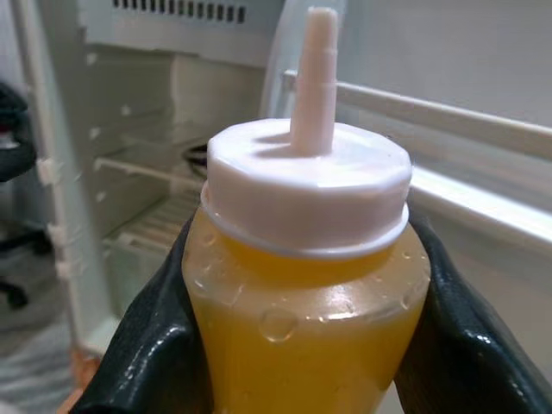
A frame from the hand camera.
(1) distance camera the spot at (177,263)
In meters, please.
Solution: roughly 0.066 m
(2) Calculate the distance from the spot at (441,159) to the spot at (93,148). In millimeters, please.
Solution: roughly 624 mm
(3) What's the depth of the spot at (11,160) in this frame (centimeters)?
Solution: roughly 99.5 cm
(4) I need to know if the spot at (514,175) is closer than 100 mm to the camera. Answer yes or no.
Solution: no
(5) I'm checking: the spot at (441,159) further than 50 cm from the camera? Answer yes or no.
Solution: no
